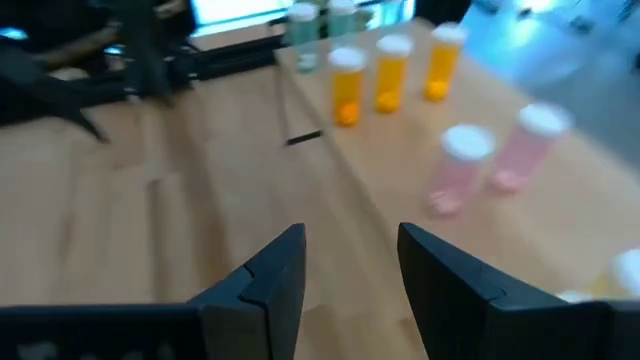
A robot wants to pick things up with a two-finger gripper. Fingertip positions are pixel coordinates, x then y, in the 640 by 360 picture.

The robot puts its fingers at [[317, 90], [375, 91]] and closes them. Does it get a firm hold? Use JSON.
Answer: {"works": true}

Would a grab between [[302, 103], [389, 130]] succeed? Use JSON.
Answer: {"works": false, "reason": "misses"}

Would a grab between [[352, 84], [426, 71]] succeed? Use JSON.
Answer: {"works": false, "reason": "blocked"}

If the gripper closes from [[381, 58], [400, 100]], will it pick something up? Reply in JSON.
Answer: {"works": true}

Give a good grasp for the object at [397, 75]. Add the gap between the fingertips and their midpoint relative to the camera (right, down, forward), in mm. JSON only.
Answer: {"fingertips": [[375, 67], [407, 88]], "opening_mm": 40, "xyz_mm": [55, -88, 278]}

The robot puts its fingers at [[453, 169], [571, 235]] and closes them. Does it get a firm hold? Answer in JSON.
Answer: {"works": false, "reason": "misses"}

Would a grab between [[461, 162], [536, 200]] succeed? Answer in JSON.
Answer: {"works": false, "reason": "misses"}

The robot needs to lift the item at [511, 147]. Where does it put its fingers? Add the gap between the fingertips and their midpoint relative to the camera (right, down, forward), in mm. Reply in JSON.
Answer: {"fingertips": [[487, 138], [560, 171]], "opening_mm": 49, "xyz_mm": [131, -17, 216]}

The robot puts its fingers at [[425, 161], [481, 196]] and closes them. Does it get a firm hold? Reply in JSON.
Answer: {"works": true}

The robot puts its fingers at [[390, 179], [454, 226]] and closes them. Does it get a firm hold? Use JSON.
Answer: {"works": false, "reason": "misses"}

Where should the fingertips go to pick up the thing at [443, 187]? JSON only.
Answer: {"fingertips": [[417, 162], [492, 191]]}

